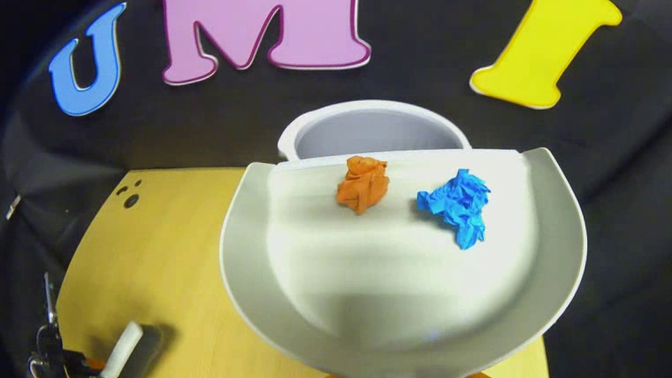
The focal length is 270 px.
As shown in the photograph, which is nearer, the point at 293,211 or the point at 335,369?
the point at 335,369

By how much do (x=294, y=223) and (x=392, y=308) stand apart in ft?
0.31

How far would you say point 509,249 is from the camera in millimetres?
134

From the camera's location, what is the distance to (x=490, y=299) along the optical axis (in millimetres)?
121

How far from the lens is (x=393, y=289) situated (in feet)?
0.47

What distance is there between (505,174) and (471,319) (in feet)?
0.37

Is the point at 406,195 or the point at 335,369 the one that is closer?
the point at 335,369

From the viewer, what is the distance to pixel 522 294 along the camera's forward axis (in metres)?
0.11

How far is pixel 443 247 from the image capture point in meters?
0.15

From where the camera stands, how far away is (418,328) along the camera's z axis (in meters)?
0.12

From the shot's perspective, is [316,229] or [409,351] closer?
[409,351]

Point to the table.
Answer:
(146, 266)

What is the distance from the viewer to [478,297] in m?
0.12

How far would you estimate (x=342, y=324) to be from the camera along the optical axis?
13.6cm

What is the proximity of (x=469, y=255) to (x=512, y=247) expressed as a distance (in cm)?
2.9

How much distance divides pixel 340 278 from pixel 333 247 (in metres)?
0.02

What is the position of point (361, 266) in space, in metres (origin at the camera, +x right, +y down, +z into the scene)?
(0.015, 0.052, 0.156)

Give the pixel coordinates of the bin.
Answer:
(371,129)

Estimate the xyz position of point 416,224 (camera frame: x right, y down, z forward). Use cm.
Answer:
(5.0, 2.4, 16.0)
